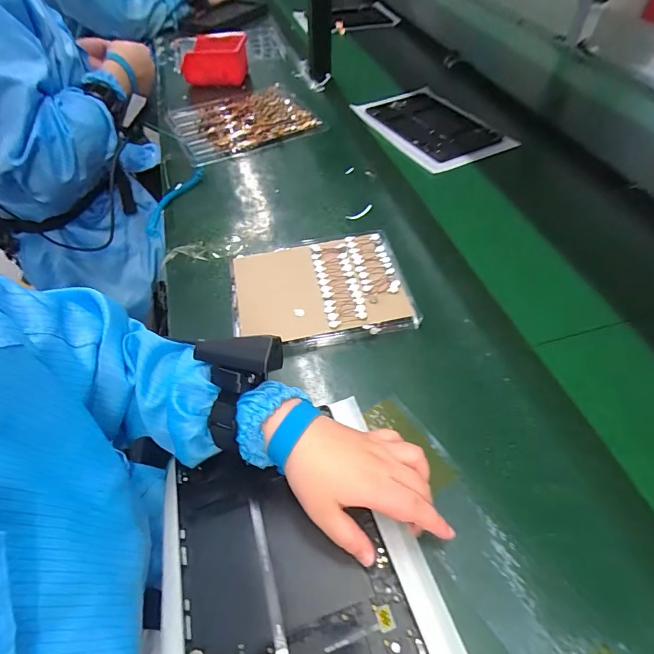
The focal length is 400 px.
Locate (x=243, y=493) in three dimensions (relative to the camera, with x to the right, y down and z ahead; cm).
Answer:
(-7.5, 14.9, 36.1)

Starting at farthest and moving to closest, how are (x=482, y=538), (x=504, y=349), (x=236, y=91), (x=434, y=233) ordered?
(x=236, y=91)
(x=434, y=233)
(x=504, y=349)
(x=482, y=538)

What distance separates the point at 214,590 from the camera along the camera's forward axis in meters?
0.305

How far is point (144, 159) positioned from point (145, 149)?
0.051 m

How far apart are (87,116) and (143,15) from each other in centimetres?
95.6

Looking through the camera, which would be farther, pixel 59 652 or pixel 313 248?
pixel 313 248

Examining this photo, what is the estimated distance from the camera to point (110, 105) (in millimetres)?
658

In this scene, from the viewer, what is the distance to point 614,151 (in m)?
0.868

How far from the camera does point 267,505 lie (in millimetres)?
353

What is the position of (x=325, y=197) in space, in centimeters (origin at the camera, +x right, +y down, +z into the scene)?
(-0.2, -20.6, 64.3)

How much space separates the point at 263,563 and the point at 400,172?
624 mm

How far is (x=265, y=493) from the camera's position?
36.0cm

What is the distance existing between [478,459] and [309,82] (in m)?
0.924

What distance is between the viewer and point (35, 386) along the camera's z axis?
257 millimetres

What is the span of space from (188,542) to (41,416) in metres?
0.158

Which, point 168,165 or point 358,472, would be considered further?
point 168,165

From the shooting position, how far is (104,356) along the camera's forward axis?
0.335 meters

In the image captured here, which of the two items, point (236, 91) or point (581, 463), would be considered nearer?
point (581, 463)

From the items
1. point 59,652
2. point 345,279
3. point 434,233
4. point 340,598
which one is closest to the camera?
point 59,652

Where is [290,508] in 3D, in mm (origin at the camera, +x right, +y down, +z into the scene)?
(-32, 157, 350)

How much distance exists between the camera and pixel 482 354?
44.8 centimetres

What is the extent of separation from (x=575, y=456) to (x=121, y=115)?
784 millimetres

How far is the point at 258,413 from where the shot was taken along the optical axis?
32.0 centimetres
